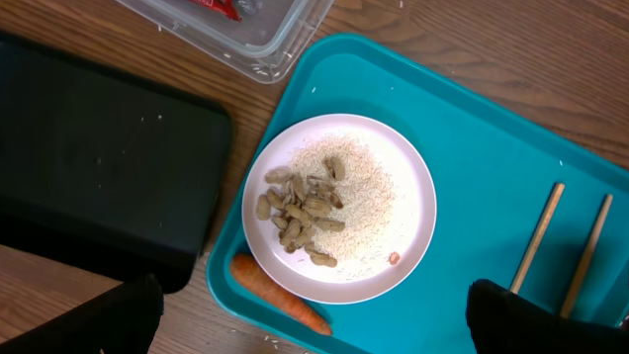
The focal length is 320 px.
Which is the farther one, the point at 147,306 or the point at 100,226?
the point at 100,226

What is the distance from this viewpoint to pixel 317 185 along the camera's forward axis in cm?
31.1

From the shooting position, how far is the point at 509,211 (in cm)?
32.7

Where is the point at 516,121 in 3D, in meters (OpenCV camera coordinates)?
(0.193, -0.053, 0.305)

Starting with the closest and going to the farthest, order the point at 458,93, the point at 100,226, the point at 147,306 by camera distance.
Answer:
the point at 147,306 → the point at 458,93 → the point at 100,226

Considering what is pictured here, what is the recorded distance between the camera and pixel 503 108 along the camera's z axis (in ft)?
0.99

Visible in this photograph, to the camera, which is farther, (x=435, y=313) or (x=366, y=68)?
(x=435, y=313)

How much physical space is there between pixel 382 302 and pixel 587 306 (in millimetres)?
221

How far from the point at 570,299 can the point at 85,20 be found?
56.9cm

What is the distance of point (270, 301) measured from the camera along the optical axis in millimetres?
317

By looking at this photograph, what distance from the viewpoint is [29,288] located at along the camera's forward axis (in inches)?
13.40

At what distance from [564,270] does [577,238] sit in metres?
0.04

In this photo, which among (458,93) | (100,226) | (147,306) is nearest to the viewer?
(147,306)

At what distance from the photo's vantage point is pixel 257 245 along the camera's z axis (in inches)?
12.46

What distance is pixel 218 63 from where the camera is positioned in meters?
0.31

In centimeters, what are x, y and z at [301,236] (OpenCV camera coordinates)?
(-1.3, 5.8, 31.1)

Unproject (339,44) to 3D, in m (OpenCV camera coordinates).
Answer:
(0.024, -0.124, 0.299)

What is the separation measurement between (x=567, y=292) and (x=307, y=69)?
357mm

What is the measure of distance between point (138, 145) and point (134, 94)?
50 mm

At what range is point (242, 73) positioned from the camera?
31.2 centimetres

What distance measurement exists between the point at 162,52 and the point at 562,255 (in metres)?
0.46

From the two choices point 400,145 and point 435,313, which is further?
point 435,313

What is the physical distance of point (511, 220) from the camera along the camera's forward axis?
32.8cm
